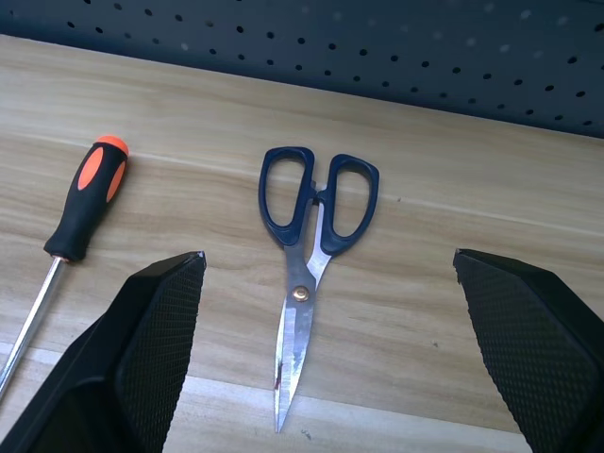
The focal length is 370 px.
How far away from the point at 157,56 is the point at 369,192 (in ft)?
0.734

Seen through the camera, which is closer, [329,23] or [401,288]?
[401,288]

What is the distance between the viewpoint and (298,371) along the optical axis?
0.667 feet

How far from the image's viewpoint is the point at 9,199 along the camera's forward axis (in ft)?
0.815

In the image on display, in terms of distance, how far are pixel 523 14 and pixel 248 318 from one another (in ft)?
0.868

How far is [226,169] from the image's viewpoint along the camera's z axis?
10.71 inches

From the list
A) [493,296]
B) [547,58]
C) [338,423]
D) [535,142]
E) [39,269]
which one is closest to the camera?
[493,296]

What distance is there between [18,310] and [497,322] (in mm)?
246

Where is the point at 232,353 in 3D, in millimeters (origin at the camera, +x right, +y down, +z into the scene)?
(-40, 70, 209)

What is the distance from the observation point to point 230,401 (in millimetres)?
197

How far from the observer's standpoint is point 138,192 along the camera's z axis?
10.15 inches

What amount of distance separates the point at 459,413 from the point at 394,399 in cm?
3.6

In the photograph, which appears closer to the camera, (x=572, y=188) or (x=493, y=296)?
(x=493, y=296)

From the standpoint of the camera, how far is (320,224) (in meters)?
0.250

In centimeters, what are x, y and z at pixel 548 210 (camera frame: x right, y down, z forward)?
(18.0, -1.3, 27.1)

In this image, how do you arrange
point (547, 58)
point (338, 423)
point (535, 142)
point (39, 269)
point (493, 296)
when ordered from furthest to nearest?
point (535, 142) > point (547, 58) > point (39, 269) > point (338, 423) > point (493, 296)

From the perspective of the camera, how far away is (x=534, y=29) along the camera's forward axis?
0.823 feet

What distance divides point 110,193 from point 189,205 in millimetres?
50

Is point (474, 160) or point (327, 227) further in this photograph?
point (474, 160)

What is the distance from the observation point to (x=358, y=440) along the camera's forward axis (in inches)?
7.55

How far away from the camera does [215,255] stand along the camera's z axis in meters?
0.238

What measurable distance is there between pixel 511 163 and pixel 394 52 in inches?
4.97

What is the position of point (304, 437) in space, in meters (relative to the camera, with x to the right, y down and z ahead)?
(0.001, 0.107, 0.191)
